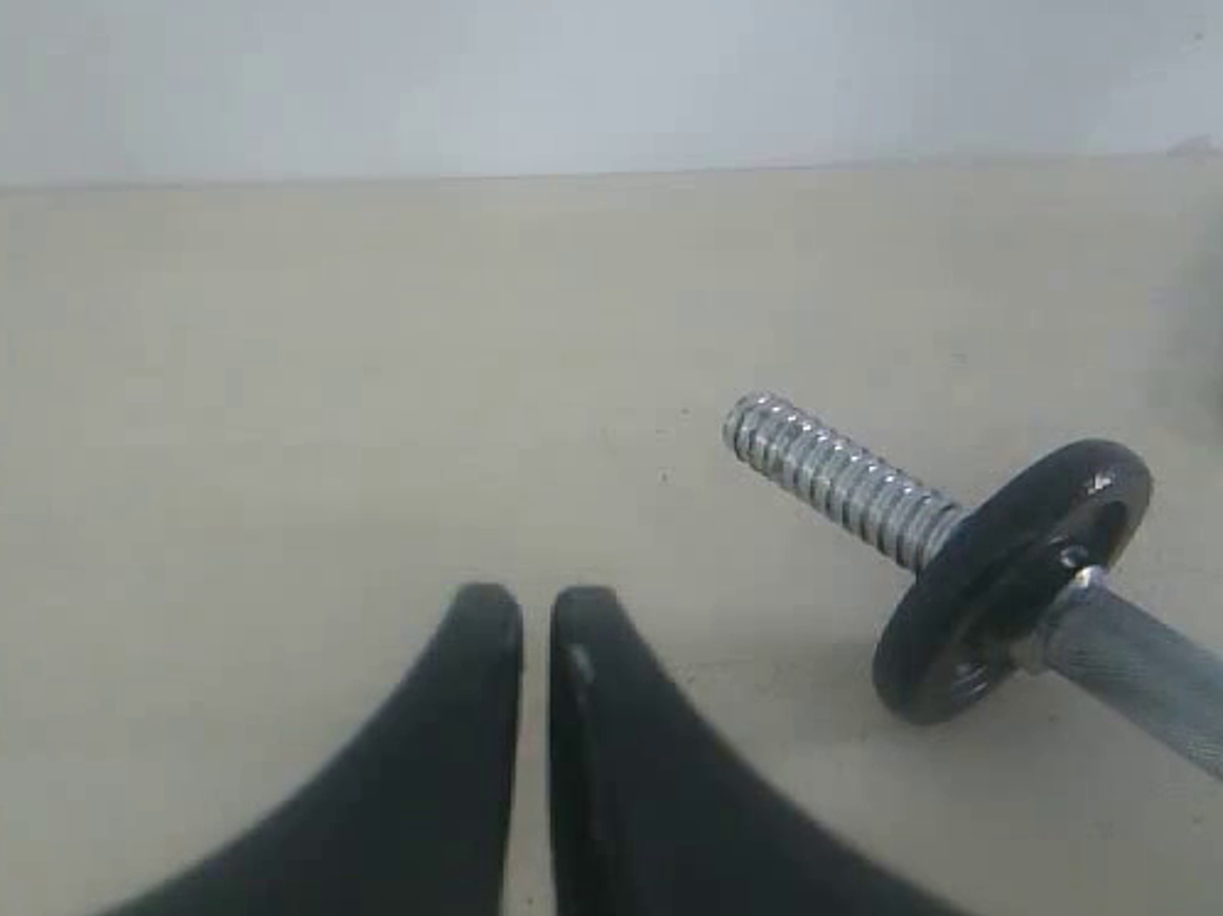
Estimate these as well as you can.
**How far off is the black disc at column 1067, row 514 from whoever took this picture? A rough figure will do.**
30cm

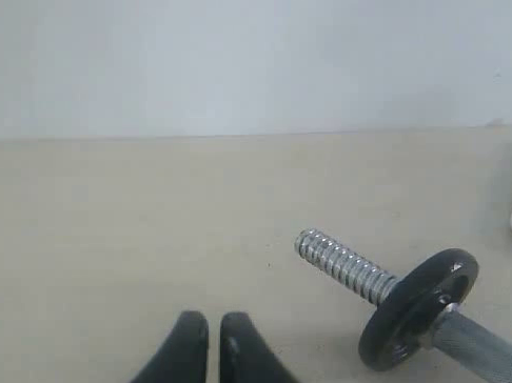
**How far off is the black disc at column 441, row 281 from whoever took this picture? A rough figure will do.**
30cm

